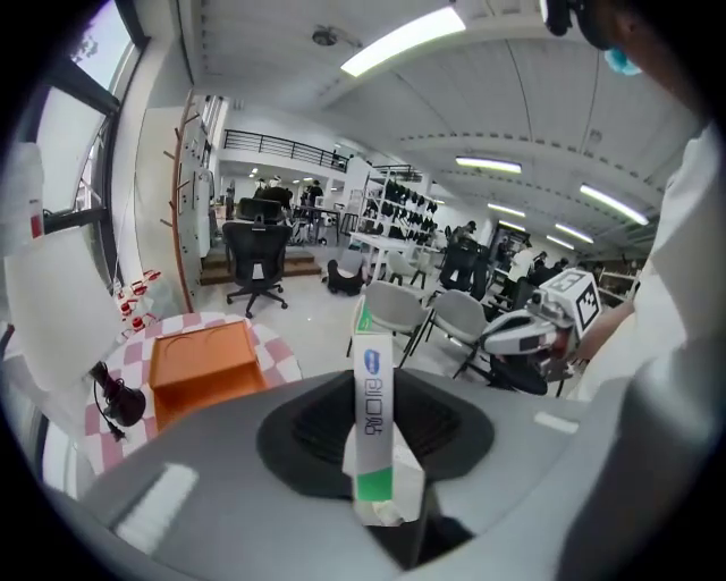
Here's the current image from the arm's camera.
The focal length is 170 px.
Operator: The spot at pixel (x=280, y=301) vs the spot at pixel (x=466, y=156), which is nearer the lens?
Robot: That would be the spot at pixel (x=280, y=301).
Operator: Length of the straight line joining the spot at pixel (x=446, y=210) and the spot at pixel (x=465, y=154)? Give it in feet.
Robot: Close to 7.8 feet.
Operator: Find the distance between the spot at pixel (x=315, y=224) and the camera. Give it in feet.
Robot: Its depth is about 11.3 feet.
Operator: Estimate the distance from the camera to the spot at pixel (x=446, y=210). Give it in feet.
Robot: About 15.5 feet.
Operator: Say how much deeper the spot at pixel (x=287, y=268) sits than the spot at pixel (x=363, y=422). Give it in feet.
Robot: That's about 7.8 feet.
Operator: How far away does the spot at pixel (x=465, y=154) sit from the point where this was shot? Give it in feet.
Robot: 8.0 feet.
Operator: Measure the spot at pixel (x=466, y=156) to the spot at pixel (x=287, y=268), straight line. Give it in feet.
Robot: The distance is about 12.1 feet.
